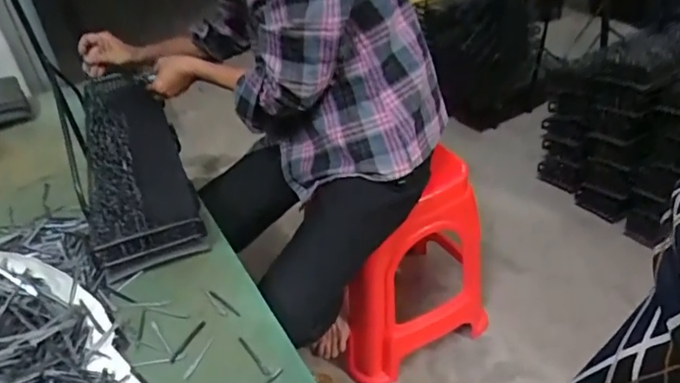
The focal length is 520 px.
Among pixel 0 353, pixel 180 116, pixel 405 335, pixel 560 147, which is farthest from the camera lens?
pixel 180 116

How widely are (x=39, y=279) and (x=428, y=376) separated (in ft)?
3.00

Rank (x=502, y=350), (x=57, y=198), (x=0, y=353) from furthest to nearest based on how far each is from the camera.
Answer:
(x=502, y=350) → (x=57, y=198) → (x=0, y=353)

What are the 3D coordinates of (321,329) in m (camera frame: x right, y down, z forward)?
(-0.034, 0.250, 0.942)

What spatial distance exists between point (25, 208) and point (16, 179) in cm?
7.9

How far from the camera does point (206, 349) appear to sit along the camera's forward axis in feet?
1.99

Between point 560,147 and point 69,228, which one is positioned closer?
point 69,228

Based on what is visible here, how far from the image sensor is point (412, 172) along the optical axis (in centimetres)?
93.9

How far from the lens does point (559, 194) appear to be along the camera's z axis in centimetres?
199.6

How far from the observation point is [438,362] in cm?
131.0

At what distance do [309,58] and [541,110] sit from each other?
2017 millimetres

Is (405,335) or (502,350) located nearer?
(405,335)

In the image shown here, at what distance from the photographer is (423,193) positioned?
3.378ft

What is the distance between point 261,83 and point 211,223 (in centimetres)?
28.3

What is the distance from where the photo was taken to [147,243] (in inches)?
28.56

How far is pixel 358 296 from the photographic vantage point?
3.765 feet

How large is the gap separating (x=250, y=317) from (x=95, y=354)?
0.600ft

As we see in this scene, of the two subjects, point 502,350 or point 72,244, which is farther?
point 502,350

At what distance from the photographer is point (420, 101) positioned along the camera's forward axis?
0.94 metres

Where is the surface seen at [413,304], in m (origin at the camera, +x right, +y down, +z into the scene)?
(0.225, 0.346, 1.582)

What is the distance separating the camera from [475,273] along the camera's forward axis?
119.2 cm

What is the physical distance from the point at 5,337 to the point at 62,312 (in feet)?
0.23

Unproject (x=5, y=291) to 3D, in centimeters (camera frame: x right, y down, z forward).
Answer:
(-43.8, 13.0, 67.8)
